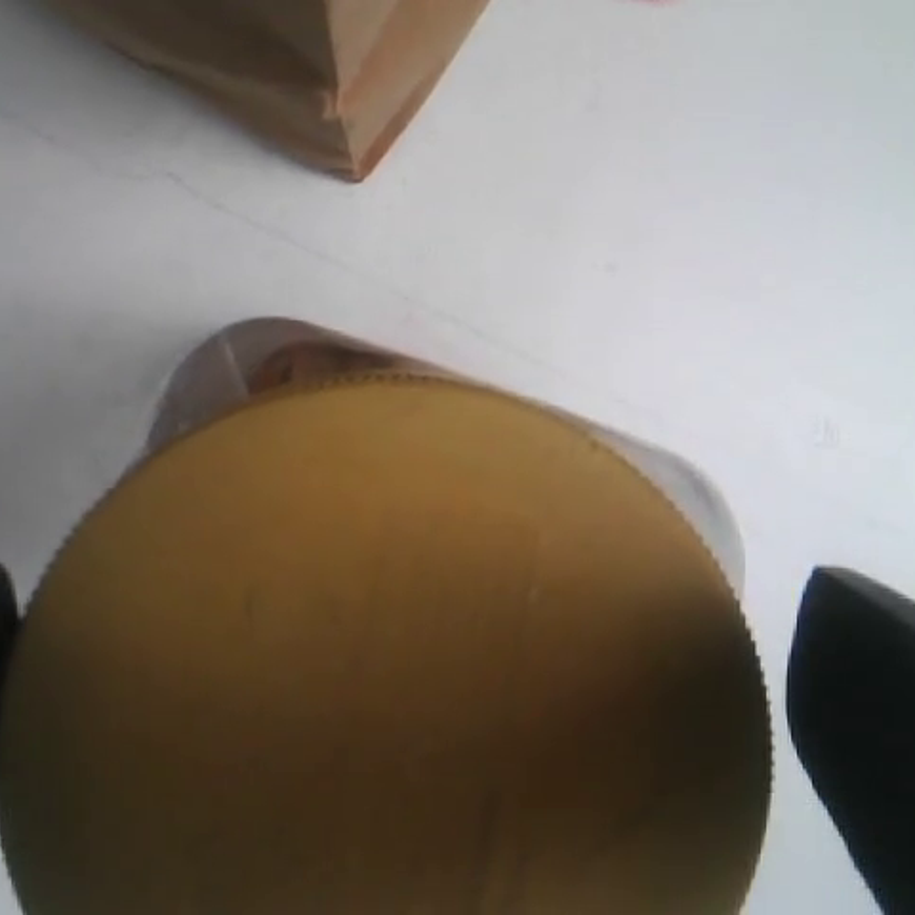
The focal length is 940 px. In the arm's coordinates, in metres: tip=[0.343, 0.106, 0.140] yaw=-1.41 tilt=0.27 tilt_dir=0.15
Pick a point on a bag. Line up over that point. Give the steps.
Bag: pixel (328, 77)
Where the gripper would land: (404, 682)
Gap right in the picture ≈ -0.014 m
Gap up in the picture ≈ 0.090 m
Picture right, in the arm's axes = (cos(yaw), sin(yaw)) = (cos(-1.41), sin(-1.41)) = (0.160, -0.987)
Picture up, in the arm's axes = (-sin(yaw), cos(yaw)) = (0.987, 0.160)
Move = gap right × picture right + gap up × picture up = -0.014 × (0.160, -0.987) + 0.090 × (0.987, 0.160) = (0.087, 0.028) m
Goal = tip + move = (0.343, 0.106) + (0.087, 0.028) = (0.430, 0.134) m
Distance to move = √(0.087² + 0.028²) = 0.091 m
Lined up before moving (within 0.02 m)? 0.091 ≥ 0.02, so no
